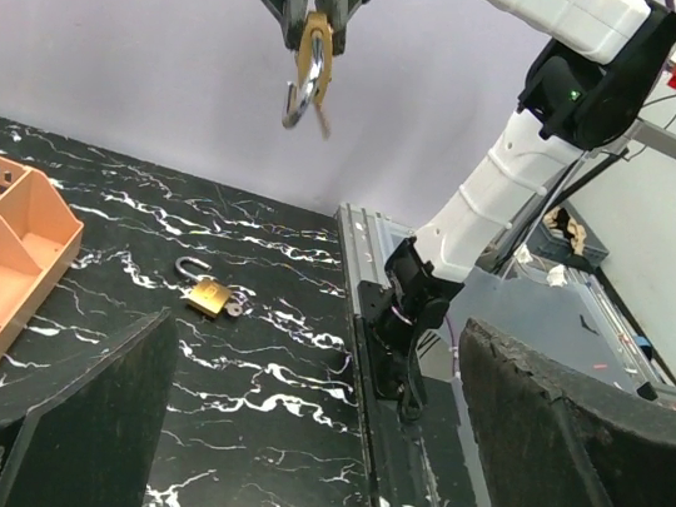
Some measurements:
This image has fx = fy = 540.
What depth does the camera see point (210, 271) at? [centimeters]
68.0

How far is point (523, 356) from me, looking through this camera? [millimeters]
108

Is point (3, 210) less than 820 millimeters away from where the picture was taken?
yes

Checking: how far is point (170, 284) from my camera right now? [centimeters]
63.4

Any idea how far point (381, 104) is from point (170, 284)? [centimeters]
41.1

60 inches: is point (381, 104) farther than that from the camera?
no

